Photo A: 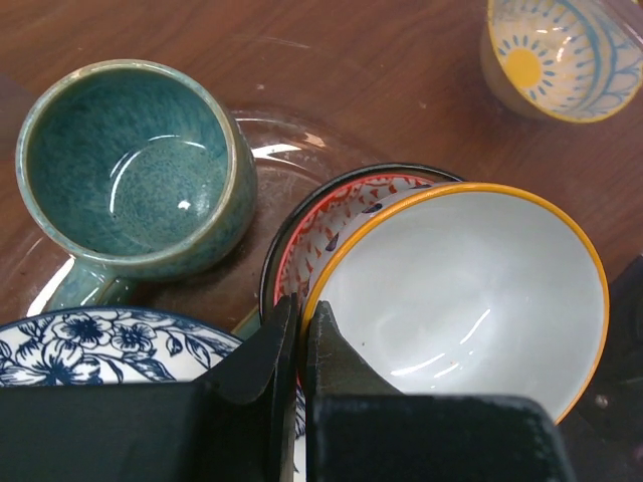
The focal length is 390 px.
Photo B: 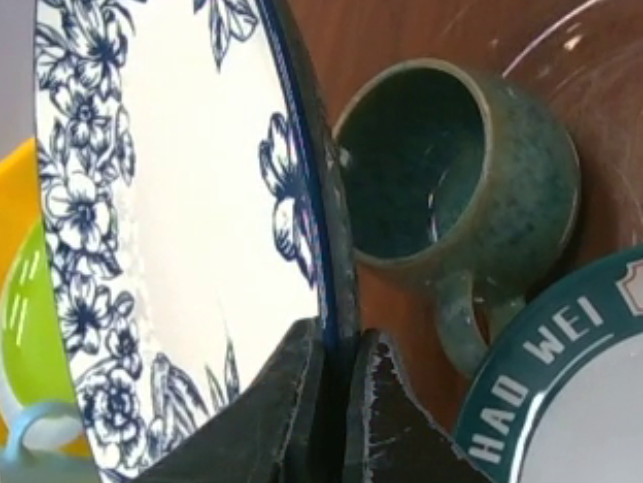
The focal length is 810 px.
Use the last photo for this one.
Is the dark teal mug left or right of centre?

right

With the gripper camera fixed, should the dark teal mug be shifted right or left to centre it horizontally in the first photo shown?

right

